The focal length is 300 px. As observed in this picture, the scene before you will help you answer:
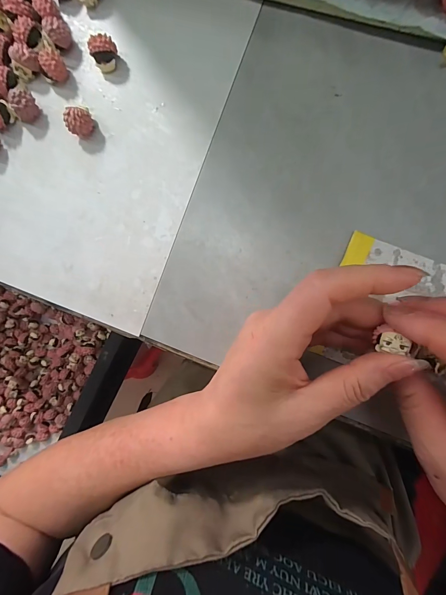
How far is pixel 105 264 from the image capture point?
235 millimetres

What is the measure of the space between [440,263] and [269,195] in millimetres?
127

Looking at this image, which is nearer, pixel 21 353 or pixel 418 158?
pixel 418 158

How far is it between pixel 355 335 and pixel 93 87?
27.0cm

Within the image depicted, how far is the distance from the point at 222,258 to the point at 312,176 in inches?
3.46

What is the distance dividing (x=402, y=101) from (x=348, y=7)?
0.074 metres

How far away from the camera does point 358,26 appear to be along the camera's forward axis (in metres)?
0.218

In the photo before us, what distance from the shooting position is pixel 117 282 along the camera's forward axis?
23.3 centimetres

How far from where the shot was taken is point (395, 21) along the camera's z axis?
0.203m

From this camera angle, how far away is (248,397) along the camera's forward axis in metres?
0.155

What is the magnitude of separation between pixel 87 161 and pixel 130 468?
22.8 cm

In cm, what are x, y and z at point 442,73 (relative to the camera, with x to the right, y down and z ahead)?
(15.4, -15.8, 21.1)

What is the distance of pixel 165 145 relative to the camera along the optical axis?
0.760 ft

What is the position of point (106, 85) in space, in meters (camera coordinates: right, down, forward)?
(-0.093, -0.169, 0.238)

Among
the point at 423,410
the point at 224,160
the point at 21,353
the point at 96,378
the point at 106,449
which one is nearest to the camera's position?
the point at 423,410

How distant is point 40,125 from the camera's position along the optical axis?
0.798 ft

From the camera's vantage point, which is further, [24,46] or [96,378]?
[96,378]

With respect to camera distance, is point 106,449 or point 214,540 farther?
point 106,449

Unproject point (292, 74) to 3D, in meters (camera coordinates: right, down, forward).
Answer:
(0.051, -0.164, 0.220)

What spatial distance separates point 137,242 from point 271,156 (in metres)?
0.119

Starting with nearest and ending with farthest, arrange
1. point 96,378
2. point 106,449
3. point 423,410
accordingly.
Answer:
point 423,410 < point 106,449 < point 96,378

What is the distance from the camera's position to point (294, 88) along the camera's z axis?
0.219m

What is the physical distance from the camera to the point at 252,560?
0.176 meters
